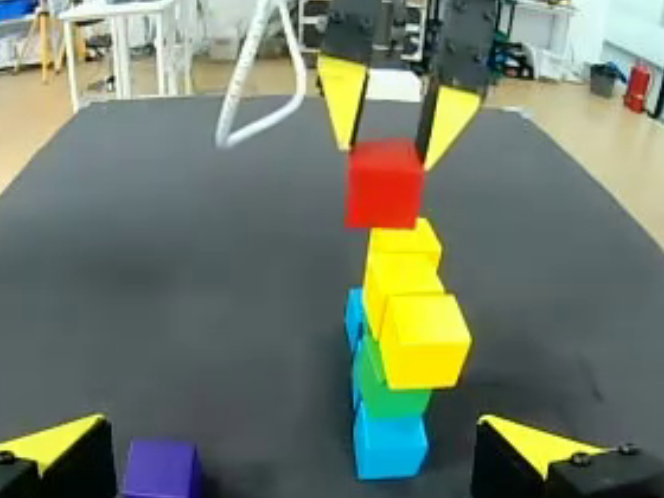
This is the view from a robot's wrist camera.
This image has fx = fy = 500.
Query: need width of the red cube @ <382, 164>
Result: 30mm
Query: Estimate the true distance between the red cube @ <382, 164> and the purple cube @ <162, 484>.
Result: 165mm
